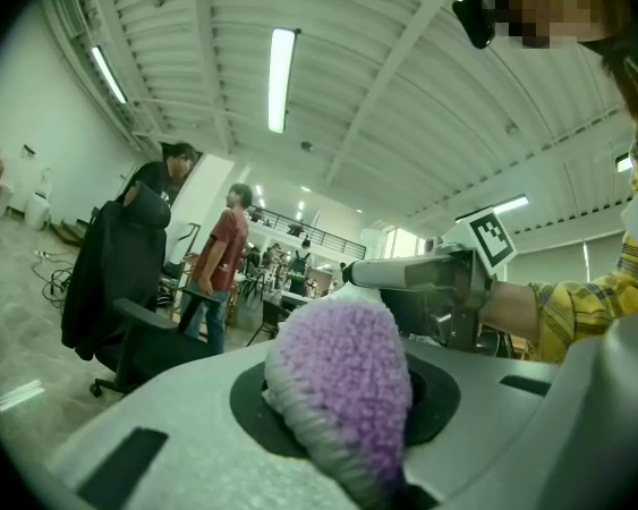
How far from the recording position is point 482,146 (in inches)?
50.70

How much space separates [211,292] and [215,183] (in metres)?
3.11

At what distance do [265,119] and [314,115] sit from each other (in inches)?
31.40

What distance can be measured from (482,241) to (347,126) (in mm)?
2377

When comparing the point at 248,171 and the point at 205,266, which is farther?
the point at 248,171

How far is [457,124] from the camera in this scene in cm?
121.8

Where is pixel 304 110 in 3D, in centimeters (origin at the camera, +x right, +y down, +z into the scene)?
(-22.7, -184.0, 179.1)

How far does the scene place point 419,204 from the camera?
9.512ft

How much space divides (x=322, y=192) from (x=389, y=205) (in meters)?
1.44

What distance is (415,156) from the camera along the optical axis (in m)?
1.93

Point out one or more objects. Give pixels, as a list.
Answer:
- cloth (341,371)

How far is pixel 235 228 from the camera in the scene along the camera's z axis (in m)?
1.23

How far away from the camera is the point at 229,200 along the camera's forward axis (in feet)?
4.48

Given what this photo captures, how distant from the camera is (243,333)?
2353 millimetres

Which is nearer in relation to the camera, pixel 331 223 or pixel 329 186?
pixel 329 186

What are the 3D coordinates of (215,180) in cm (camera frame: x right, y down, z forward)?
(-223.6, -155.5, 324.7)

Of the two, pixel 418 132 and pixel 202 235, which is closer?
pixel 418 132

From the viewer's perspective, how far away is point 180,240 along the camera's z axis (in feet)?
9.15
